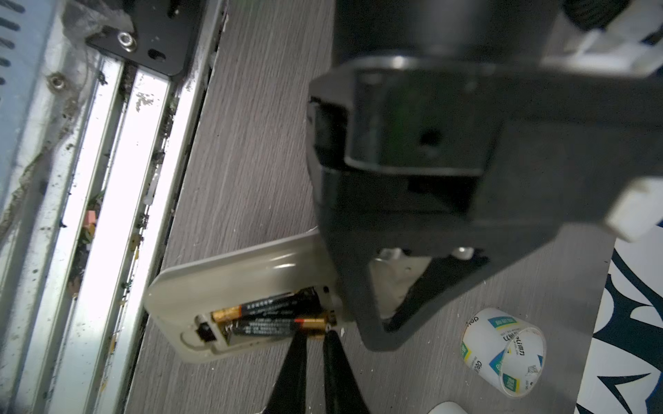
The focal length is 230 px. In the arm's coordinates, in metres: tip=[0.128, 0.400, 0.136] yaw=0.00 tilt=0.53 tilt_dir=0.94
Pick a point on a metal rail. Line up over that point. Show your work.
Metal rail: at (107, 179)
Going straight down, the gripper lands at: (268, 262)
Offset right in the picture: about -0.117 m
Offset up in the picture: about 0.069 m
Picture right, in the arm's axes = (cos(yaw), sin(yaw)) = (cos(0.00), sin(0.00)) = (1.000, 0.000)
Picture up, in the arm's axes = (-sin(yaw), cos(yaw)) = (0.000, 1.000)
Move = offset right * picture right + offset up * picture up = -0.117 * (1.000, 0.000) + 0.069 * (0.000, 1.000) = (-0.117, 0.069) m
New position = tip + move = (0.128, 0.400) + (-0.117, 0.069) = (0.011, 0.469) m
Distance to move = sqrt((-0.117)^2 + 0.069^2) = 0.136 m
Lined up before the move (within 0.02 m)? 0.136 >= 0.02, so no
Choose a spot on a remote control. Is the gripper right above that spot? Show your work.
Remote control: at (233, 279)
Going straight down, the gripper lands at: (268, 262)
Offset right in the picture: about -0.030 m
Offset up in the picture: about 0.024 m, after correcting for the viewing angle (in raw pixels, the point is below the landing spot)
Picture right, in the arm's axes = (cos(yaw), sin(yaw)) = (cos(0.00), sin(0.00)) = (1.000, 0.000)
Picture up, in the arm's axes = (-sin(yaw), cos(yaw)) = (0.000, 1.000)
Move = offset right * picture right + offset up * picture up = -0.030 * (1.000, 0.000) + 0.024 * (0.000, 1.000) = (-0.030, 0.024) m
New position = tip + move = (0.128, 0.400) + (-0.030, 0.024) = (0.098, 0.424) m
Distance to move = sqrt((-0.030)^2 + 0.024^2) = 0.038 m
Lined up (within 0.02 m)? 0.038 >= 0.02, so no
